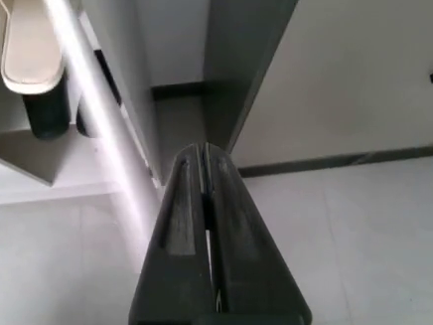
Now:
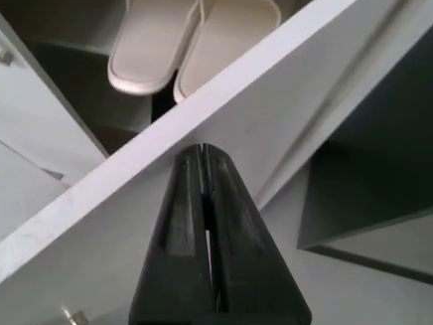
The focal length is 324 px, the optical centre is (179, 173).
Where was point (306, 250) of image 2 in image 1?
hidden
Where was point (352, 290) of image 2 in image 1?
[265, 201]
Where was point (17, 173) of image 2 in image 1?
out of view
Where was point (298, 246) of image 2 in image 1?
hidden
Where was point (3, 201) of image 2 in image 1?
out of view
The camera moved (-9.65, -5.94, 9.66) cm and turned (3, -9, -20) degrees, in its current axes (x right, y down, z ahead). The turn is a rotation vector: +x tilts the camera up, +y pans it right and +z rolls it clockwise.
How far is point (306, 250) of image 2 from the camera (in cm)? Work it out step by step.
Match in image 1: hidden, so can't triangulate
Depth by eye ≈ 89.8 cm
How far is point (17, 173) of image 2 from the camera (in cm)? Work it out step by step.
Match in image 1: out of view, so can't triangulate
Depth by eye ≈ 107.4 cm
